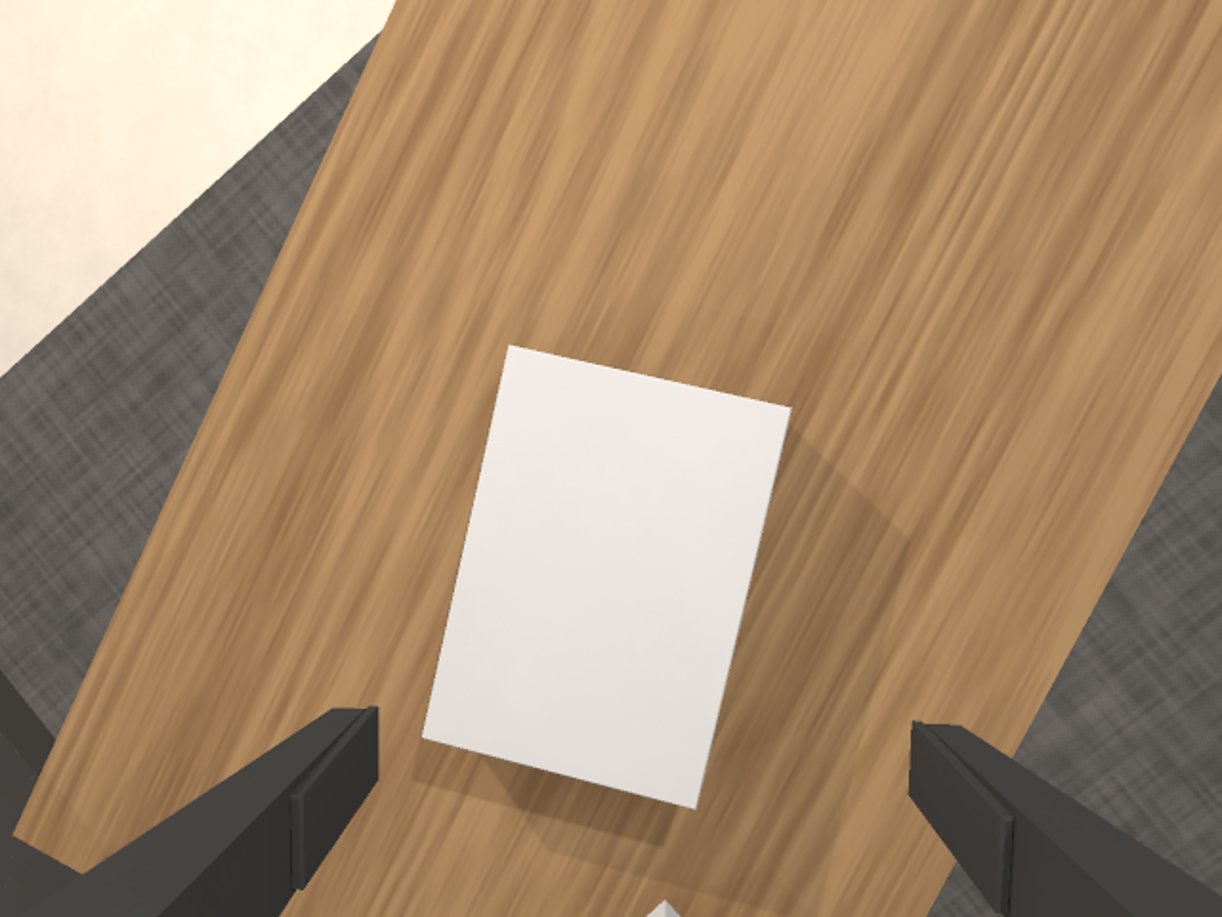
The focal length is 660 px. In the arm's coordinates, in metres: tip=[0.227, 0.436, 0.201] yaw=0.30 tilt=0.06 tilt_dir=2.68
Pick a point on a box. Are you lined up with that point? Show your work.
Box: pixel (606, 574)
Going straight down, the gripper lands at: (649, 574)
Gap right in the picture ≈ -0.019 m
Gap up in the picture ≈ 0.000 m
Picture right, in the arm's axes = (cos(yaw), sin(yaw)) = (cos(0.30), sin(0.30)) = (0.955, 0.296)
Picture up, in the arm's axes = (-sin(yaw), cos(yaw)) = (-0.296, 0.955)
Move = gap right × picture right + gap up × picture up = -0.019 × (0.955, 0.296) + 0.000 × (-0.296, 0.955) = (-0.018, -0.006) m
Target = tip + move = (0.227, 0.436) + (-0.018, -0.006) = (0.209, 0.430) m
Distance to move = √((-0.018)² + (-0.006)²) = 0.019 m
Lined up (within 0.02 m)? 0.019 < 0.02, so yes
